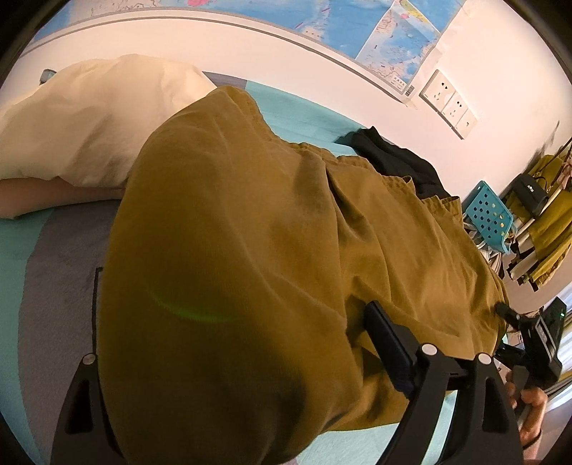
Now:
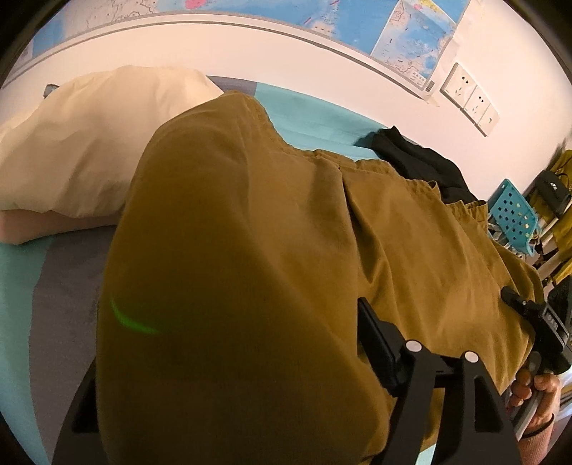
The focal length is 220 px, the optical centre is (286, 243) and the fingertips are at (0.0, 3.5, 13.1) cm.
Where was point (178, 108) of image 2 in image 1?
[180, 97]
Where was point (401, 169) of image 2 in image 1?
[379, 166]
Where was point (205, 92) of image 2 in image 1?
[203, 86]
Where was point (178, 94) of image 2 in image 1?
[180, 85]
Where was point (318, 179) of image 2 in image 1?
[304, 166]
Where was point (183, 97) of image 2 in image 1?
[185, 87]
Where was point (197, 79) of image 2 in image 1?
[195, 73]
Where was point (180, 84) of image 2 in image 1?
[182, 75]
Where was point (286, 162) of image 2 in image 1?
[275, 149]
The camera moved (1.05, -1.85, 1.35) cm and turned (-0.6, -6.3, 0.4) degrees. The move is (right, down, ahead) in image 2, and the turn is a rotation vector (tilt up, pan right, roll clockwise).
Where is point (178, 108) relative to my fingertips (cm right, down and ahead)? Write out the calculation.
Same point in image 1: (180, 97)
Lens distortion: too large to triangulate
Depth ≈ 14.0 cm
Right of the camera ≈ -9.0 cm
Down from the camera ≈ -11.2 cm
From the fingertips = (right, down, depth) - fingertips = (-9.0, -11.2, 14.0) - (0.0, 3.5, 13.1) = (-9.0, -14.7, 0.9) cm
Between the fingers? no
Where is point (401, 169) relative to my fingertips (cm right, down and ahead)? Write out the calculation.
Same point in image 1: (379, 166)
Lens distortion: too large to triangulate
Depth ≈ 27.7 cm
Right of the camera ≈ 16.9 cm
Down from the camera ≈ -10.8 cm
From the fingertips = (right, down, depth) - fingertips = (16.9, -10.8, 27.7) - (0.0, 3.5, 13.1) = (16.9, -14.3, 14.6) cm
Between the fingers? no
